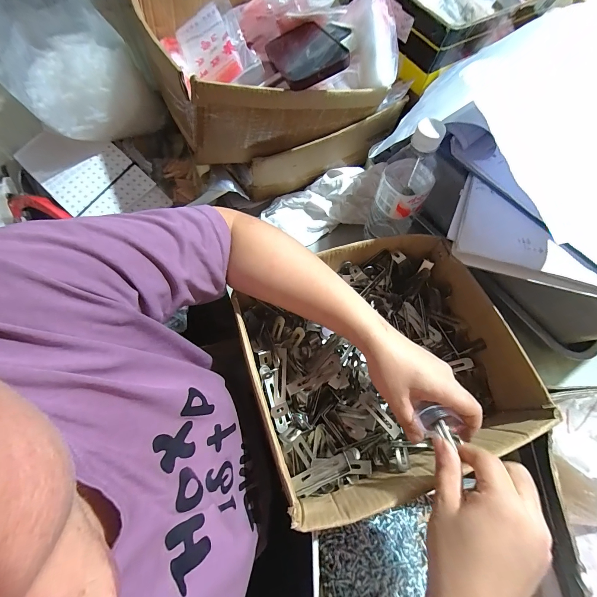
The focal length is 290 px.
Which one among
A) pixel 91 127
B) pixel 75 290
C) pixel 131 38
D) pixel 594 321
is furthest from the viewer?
pixel 131 38

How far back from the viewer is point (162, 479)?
224 millimetres

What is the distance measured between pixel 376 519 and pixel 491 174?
0.45 m

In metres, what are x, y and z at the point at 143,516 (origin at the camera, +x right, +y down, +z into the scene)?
(-0.114, 0.161, 0.212)

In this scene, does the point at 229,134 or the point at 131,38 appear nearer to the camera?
the point at 229,134

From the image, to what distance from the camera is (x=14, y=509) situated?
5.0 cm

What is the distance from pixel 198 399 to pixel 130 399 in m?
0.07

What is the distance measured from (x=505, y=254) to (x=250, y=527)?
410 millimetres

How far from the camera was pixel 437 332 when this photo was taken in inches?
16.76

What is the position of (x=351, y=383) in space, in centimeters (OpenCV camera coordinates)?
(7.2, 11.5, 38.6)

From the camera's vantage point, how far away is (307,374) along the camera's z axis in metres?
0.36

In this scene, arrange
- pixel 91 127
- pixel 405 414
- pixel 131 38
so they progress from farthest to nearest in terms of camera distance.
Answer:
pixel 131 38 > pixel 91 127 > pixel 405 414

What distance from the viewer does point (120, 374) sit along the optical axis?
0.688ft

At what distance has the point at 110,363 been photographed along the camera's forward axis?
0.673 feet

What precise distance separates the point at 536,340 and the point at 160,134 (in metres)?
0.70

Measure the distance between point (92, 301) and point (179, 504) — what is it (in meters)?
0.18

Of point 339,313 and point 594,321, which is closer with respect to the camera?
point 339,313

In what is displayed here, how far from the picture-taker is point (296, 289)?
0.30m

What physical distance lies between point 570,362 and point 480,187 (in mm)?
304

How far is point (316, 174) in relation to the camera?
0.54m

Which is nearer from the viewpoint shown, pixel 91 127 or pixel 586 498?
pixel 586 498

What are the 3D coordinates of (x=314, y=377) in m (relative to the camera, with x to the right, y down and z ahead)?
(0.020, 0.100, 0.362)

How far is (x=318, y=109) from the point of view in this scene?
1.373 feet
